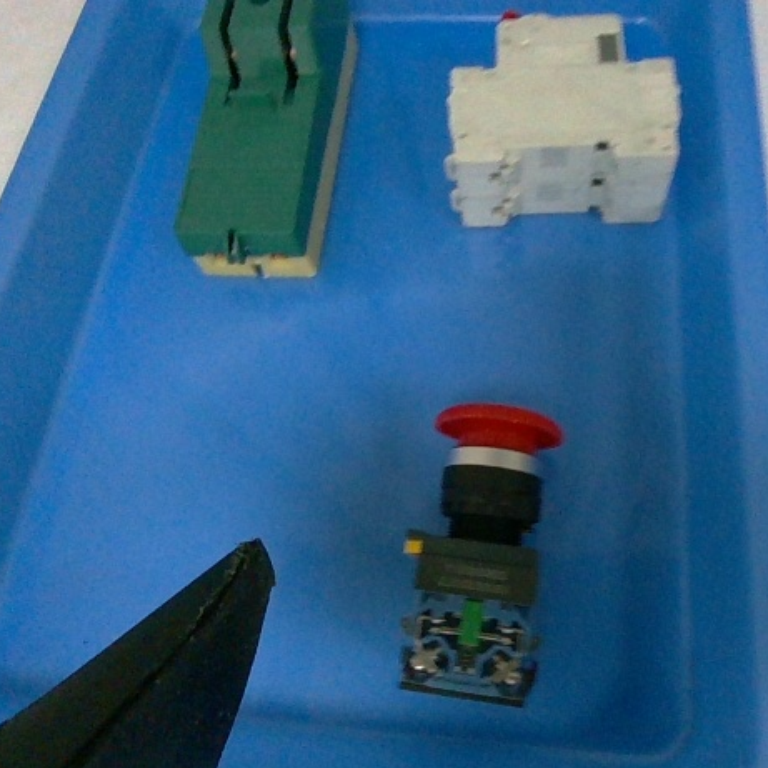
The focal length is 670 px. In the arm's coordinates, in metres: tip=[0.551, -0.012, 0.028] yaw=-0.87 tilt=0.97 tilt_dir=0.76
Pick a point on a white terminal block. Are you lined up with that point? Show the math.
White terminal block: at (558, 127)
Going straight down, the gripper lands at: (518, 618)
Offset right in the picture ≈ 0.016 m
Offset up in the picture ≈ 0.155 m
Picture right, in the arm's axes = (cos(yaw), sin(yaw)) = (cos(-0.87), sin(-0.87)) = (0.645, -0.764)
Picture up, in the arm's axes = (-sin(yaw), cos(yaw)) = (0.764, 0.645)
Move = offset right × picture right + offset up × picture up = 0.016 × (0.645, -0.764) + 0.155 × (0.764, 0.645) = (0.129, 0.088) m
Target = tip + move = (0.551, -0.012) + (0.129, 0.088) = (0.680, 0.076) m
Distance to move = √(0.129² + 0.088²) = 0.156 m
Lined up (within 0.02 m)? 0.156 ≥ 0.02, so no
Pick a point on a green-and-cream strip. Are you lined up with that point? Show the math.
Green-and-cream strip: at (262, 144)
Going straight down, the gripper lands at: (518, 618)
Offset right in the picture ≈ -0.087 m
Offset up in the picture ≈ 0.159 m
Picture right, in the arm's axes = (cos(yaw), sin(yaw)) = (cos(-0.87), sin(-0.87)) = (0.645, -0.764)
Picture up, in the arm's axes = (-sin(yaw), cos(yaw)) = (0.764, 0.645)
Move = offset right × picture right + offset up × picture up = -0.087 × (0.645, -0.764) + 0.159 × (0.764, 0.645) = (0.065, 0.169) m
Target = tip + move = (0.551, -0.012) + (0.065, 0.169) = (0.616, 0.157) m
Distance to move = √(0.065² + 0.169²) = 0.181 m
Lined up (within 0.02 m)? 0.181 ≥ 0.02, so no
